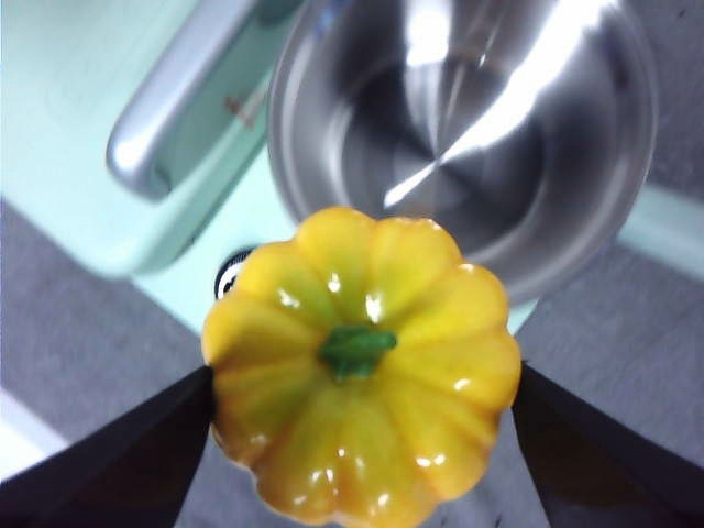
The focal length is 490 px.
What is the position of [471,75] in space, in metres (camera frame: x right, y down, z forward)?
(0.055, -0.094, 0.250)

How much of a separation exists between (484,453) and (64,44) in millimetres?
295

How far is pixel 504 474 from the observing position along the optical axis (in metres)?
0.34

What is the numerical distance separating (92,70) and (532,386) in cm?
27.4

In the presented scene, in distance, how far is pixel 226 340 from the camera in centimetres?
10.6

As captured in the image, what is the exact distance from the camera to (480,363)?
10.1 centimetres

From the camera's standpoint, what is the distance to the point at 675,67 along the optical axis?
12.97 inches

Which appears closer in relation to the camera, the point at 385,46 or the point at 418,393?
the point at 418,393

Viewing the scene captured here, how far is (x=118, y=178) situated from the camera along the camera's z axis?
24.1cm

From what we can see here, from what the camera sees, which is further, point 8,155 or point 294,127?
point 8,155

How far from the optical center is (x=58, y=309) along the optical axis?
0.36m

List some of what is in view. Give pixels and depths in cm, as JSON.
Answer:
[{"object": "pumpkin", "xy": [360, 359], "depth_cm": 10.3}]

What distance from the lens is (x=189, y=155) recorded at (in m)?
0.26

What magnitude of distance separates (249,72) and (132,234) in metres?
0.11

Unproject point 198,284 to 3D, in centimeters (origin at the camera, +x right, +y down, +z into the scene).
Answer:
(-9.8, 1.3, 29.9)

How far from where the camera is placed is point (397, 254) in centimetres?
11.3

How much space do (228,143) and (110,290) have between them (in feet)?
0.55

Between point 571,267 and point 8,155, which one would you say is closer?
point 571,267
